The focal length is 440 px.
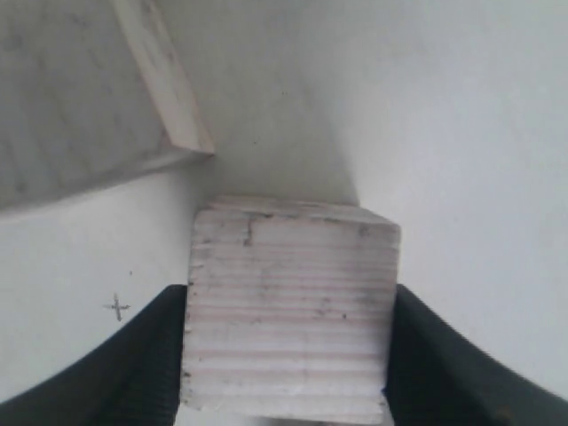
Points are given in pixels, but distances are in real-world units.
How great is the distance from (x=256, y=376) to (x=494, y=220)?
101 mm

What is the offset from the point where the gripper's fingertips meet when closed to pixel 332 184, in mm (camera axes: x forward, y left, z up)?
(25, -17, 36)

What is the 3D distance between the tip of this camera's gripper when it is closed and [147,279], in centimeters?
5.5

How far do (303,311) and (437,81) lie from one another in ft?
0.306

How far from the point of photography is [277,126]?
0.143 meters

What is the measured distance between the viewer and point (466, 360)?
81mm

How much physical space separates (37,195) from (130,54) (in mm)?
33

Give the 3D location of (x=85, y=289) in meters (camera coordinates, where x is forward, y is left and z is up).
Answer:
(0.151, 0.067, -0.032)

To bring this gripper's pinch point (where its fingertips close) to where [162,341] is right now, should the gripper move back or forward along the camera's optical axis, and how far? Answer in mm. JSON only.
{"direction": "back", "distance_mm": 24}

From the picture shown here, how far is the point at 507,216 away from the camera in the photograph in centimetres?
14.7

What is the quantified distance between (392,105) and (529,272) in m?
0.073

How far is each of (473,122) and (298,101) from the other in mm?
57

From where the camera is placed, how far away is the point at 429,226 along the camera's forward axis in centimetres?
14.7

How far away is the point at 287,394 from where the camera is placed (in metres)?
0.087

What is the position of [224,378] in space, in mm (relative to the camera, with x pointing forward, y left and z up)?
(87, 12, -36)

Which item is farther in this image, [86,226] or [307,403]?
[86,226]

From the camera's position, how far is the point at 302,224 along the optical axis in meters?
0.085

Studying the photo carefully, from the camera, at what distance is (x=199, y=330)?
8.7 centimetres

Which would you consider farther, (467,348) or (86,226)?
(86,226)

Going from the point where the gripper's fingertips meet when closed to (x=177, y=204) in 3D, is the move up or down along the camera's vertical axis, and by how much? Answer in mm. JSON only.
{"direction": "up", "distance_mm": 29}

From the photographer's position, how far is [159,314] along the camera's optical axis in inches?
3.85

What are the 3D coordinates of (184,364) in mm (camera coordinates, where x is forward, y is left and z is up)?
(88, 20, -34)

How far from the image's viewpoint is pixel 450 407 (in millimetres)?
77

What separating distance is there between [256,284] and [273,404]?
25 mm
